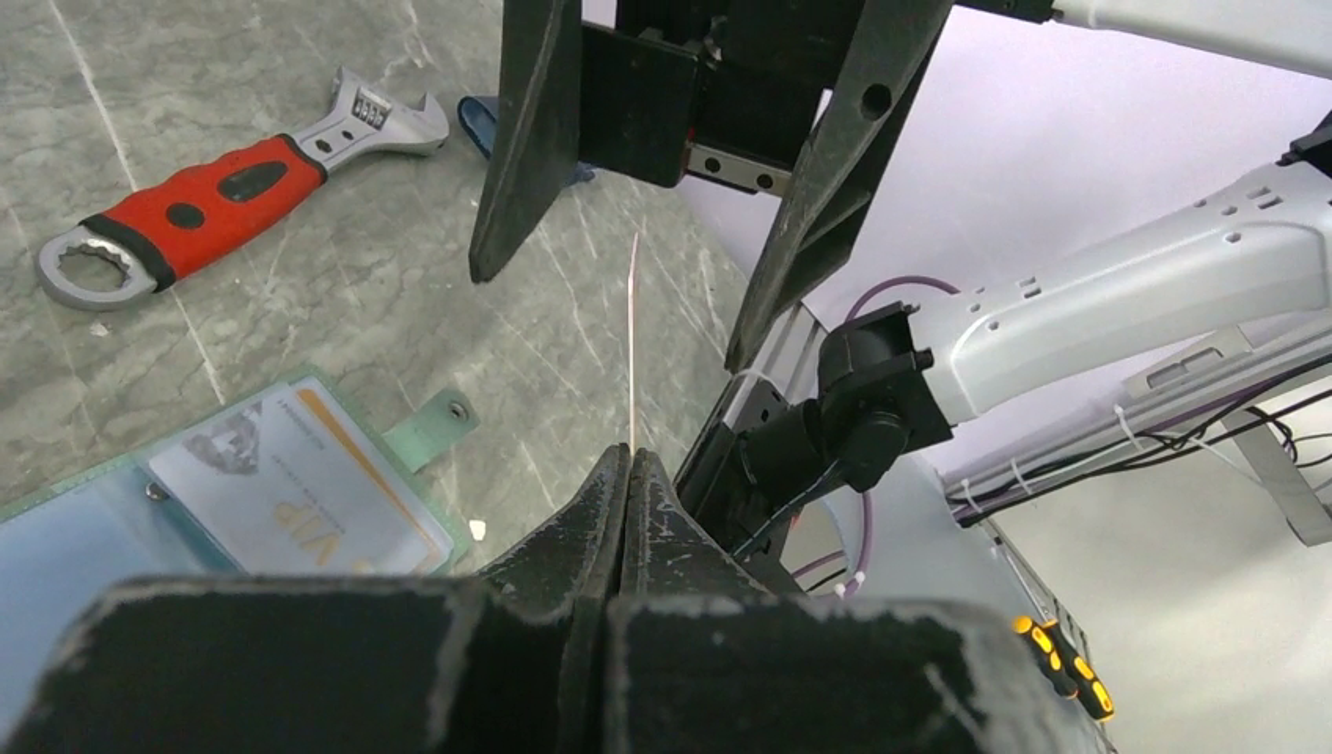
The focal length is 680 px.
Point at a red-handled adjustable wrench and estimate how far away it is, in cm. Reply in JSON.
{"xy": [204, 195], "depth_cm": 28.0}
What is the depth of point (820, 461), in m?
0.431
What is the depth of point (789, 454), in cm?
44.3
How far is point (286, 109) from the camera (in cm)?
35.6
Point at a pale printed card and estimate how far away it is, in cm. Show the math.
Pixel: (291, 503)
Endpoints: (238, 564), (370, 438)
Size in the image = √((370 − 238)² + (564 − 438)²) = 182 px
True size ≈ 6.6 cm
Distance = focal length × true size / size in the image = 680 × 6.6 / 182 = 24.7 cm
